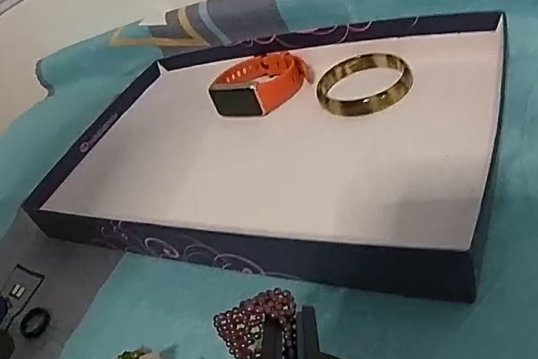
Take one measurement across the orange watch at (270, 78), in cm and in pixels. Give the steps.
True size ≈ 7.0 cm
Opposite edges: (215, 107), (304, 62)
Size in pixels = √((304 − 215)² + (107 − 62)²) = 100 px
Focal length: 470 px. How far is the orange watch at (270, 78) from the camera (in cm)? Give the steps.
Depth = focal length × true size / size in pixels = 470 × 7.0 / 100 = 32.9 cm
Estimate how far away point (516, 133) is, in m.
0.218
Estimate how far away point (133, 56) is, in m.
0.522
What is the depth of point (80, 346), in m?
0.230
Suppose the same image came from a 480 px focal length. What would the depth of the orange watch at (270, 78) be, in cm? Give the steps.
Depth = focal length × true size / size in pixels = 480 × 7.0 / 100 = 33.6 cm
